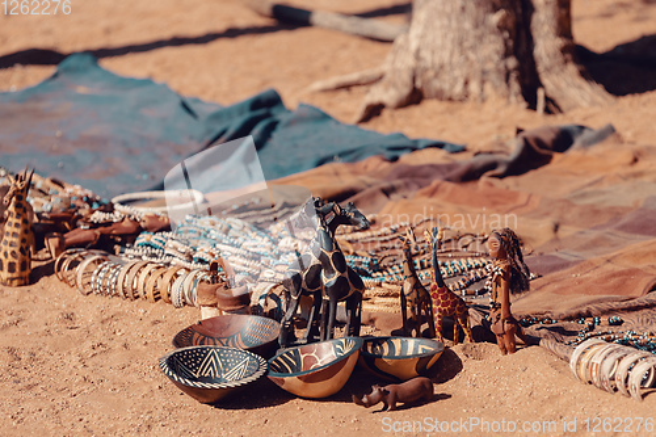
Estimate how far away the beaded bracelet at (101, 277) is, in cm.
518.9
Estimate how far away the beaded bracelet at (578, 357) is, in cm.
350.7
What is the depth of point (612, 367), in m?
3.340
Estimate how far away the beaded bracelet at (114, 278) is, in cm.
512.1
